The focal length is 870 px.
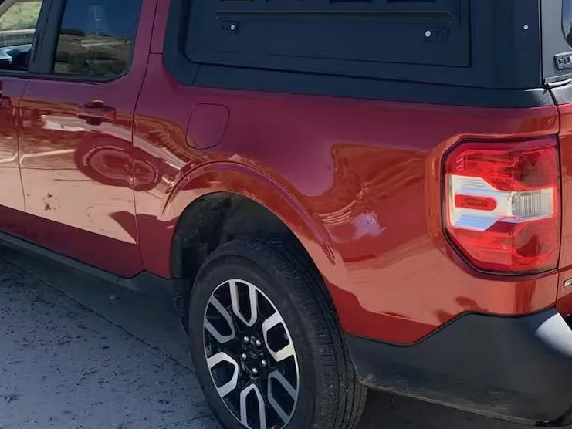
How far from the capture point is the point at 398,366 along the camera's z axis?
108 inches

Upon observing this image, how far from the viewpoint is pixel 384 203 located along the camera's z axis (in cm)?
261

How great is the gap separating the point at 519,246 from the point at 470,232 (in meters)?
0.14

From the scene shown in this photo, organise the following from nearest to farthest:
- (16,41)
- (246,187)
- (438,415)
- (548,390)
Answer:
(548,390) < (246,187) < (438,415) < (16,41)

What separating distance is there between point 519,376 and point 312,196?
0.85 meters

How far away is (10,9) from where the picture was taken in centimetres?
476

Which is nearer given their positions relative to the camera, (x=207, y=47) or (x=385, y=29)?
(x=385, y=29)

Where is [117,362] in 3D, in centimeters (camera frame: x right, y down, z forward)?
(-80, 70, 435)

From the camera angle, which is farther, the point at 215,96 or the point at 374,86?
the point at 215,96

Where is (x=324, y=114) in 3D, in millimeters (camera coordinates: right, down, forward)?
(124, -321, 2773)

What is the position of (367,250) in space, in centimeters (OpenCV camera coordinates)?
(25, 11, 269)

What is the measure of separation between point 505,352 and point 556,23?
0.96 metres

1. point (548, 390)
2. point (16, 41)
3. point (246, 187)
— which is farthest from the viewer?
point (16, 41)

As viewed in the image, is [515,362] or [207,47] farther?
[207,47]

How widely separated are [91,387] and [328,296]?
5.21 ft

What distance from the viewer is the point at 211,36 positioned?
3346 mm

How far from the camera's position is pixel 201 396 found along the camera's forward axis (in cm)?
395

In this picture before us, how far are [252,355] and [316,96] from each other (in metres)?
1.05

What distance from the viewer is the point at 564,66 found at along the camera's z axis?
7.97 ft

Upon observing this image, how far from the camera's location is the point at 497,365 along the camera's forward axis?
2.48 meters

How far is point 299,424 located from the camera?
10.3 feet

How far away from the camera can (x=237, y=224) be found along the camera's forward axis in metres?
3.42

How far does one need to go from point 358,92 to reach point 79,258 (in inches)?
78.3
